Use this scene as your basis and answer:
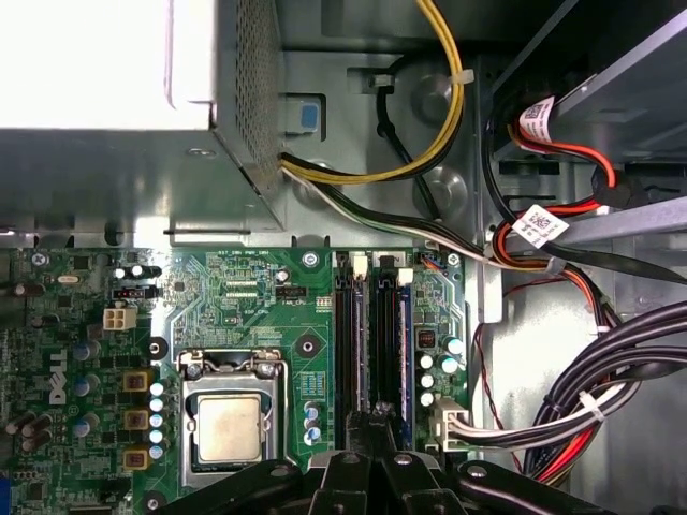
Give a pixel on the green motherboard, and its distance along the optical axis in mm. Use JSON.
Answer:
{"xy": [248, 302], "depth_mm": 212}

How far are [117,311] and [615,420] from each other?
0.271m

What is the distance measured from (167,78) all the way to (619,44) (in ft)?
0.445

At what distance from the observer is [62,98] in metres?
0.072

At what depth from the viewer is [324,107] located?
23.0cm

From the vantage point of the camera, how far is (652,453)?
23.8 cm

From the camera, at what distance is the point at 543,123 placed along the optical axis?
0.161 meters

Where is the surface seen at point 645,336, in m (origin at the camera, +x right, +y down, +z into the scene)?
(0.113, 0.027, 0.156)

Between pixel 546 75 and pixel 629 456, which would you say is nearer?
pixel 546 75

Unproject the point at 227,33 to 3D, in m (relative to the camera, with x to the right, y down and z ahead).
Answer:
(-0.022, -0.045, 0.082)

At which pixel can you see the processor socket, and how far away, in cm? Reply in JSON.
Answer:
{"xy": [231, 424], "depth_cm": 20.3}

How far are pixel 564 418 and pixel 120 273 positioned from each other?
0.201 metres

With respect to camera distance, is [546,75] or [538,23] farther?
[538,23]

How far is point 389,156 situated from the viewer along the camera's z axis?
229 millimetres

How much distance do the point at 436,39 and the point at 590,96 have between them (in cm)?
9.8

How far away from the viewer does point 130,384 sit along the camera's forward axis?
7.88 inches

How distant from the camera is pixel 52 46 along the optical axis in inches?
2.83

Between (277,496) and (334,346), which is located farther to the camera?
(334,346)

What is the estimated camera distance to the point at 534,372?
233mm
